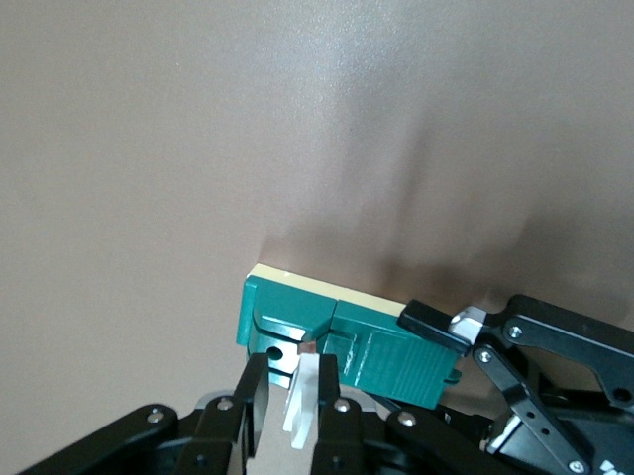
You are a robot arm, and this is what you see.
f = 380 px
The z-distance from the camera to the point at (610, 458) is 0.162 m.
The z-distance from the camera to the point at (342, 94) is 0.187 m.
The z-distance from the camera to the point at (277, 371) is 0.197 m.
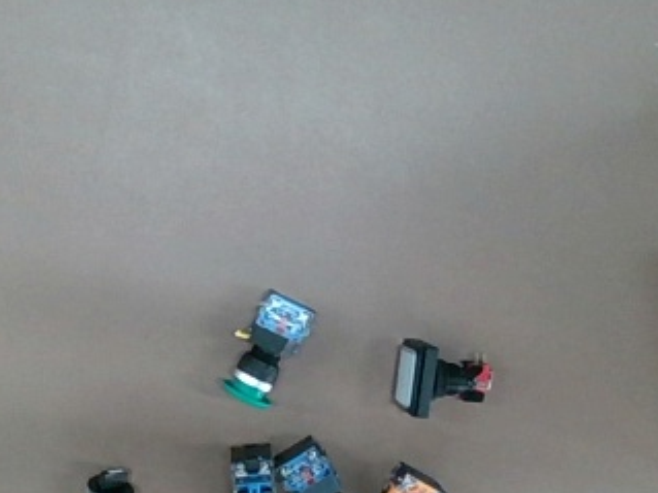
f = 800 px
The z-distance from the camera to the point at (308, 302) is 0.568 m.
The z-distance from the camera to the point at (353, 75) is 0.559 m.
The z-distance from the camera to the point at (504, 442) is 0.593 m.
